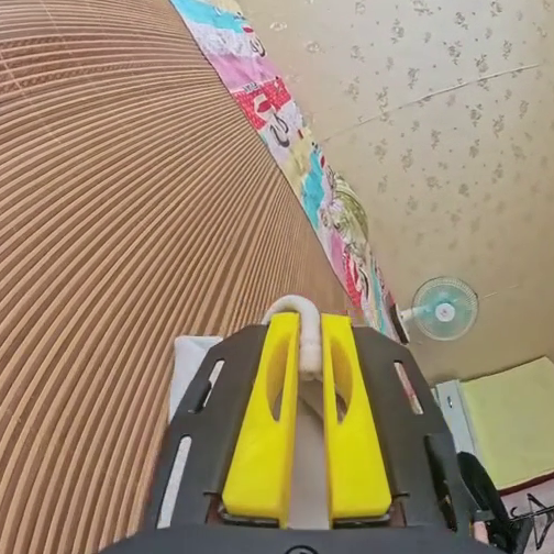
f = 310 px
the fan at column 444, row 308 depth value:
173.9 cm
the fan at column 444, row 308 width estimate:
38.4 cm
